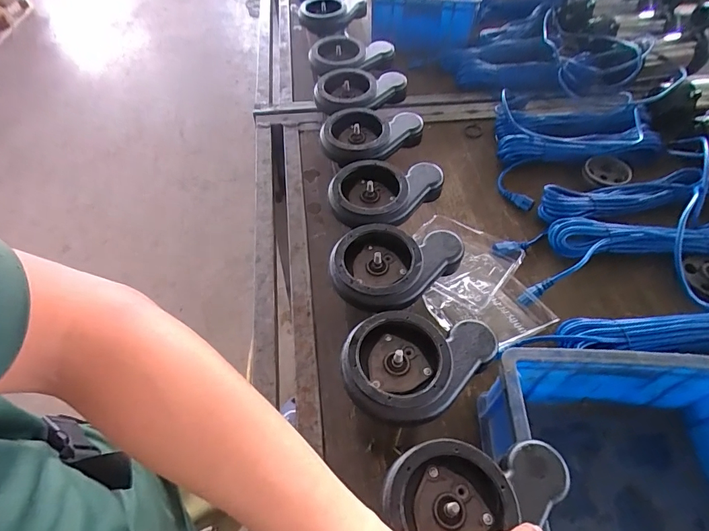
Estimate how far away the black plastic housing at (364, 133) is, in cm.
67.8
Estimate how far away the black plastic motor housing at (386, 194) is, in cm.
59.8
